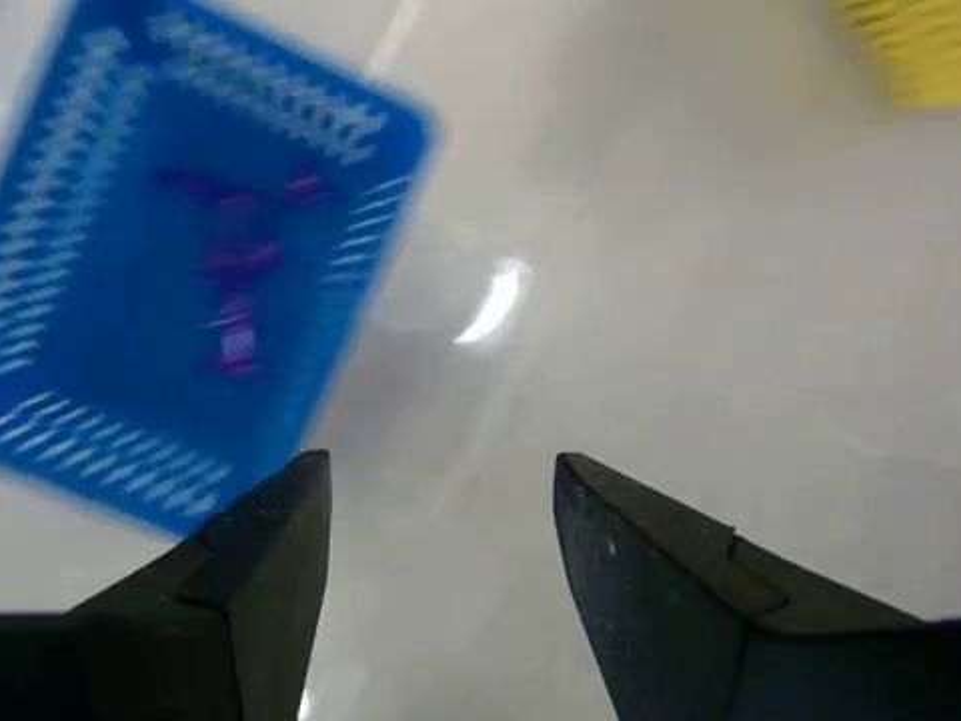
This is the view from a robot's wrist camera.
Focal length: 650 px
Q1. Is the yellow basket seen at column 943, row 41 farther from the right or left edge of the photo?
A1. left

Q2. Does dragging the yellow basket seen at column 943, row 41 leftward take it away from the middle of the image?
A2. no

